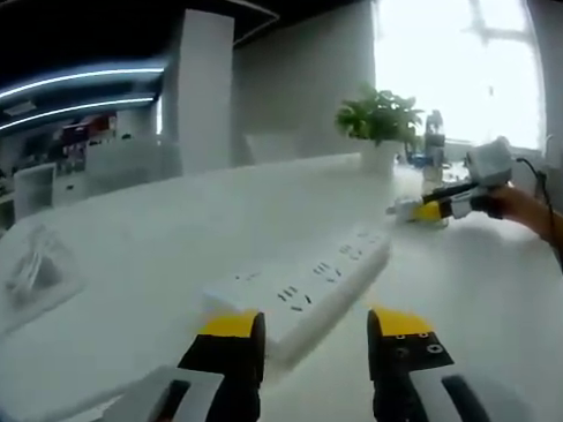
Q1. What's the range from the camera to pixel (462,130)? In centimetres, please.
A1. 163.0 cm

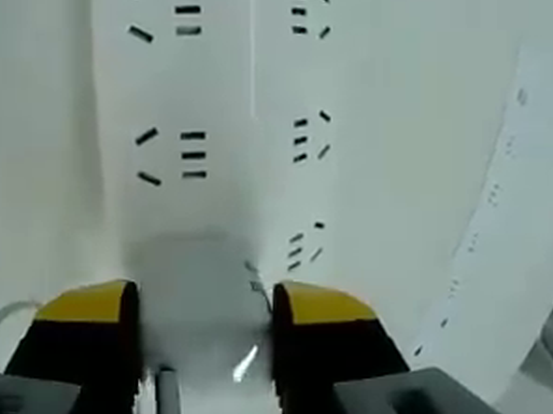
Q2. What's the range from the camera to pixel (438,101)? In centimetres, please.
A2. 21.4 cm

